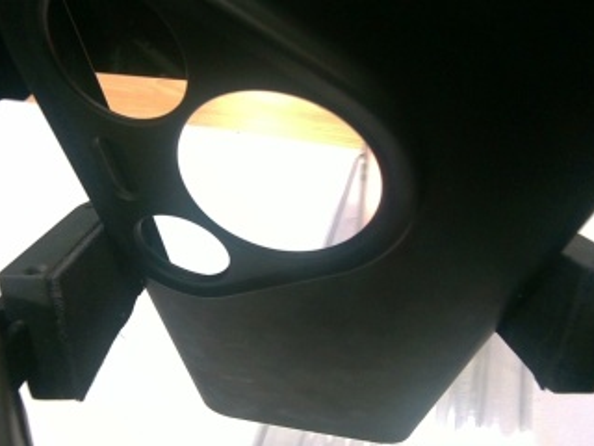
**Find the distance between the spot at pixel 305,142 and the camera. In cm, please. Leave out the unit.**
38

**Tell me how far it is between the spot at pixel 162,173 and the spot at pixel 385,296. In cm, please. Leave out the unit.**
5

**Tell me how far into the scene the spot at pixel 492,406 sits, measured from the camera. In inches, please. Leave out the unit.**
9

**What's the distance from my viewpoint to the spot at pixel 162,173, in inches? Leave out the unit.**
3

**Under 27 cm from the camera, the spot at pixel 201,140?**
No

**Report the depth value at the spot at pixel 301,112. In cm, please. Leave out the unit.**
44

